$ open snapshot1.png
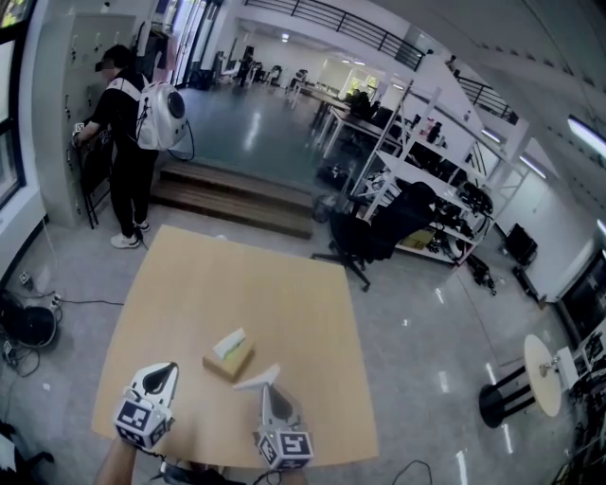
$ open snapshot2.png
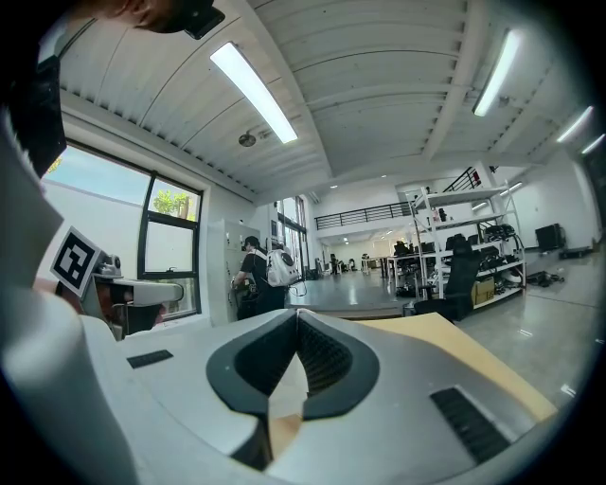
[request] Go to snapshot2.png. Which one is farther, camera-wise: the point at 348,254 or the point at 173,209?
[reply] The point at 348,254.
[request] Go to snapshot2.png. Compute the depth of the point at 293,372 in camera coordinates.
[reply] 0.39 metres.
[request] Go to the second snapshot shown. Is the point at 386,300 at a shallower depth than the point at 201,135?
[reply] No.
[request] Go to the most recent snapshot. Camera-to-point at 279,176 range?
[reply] 2.60 metres.
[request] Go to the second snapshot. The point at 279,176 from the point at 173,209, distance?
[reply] 1.95 metres.
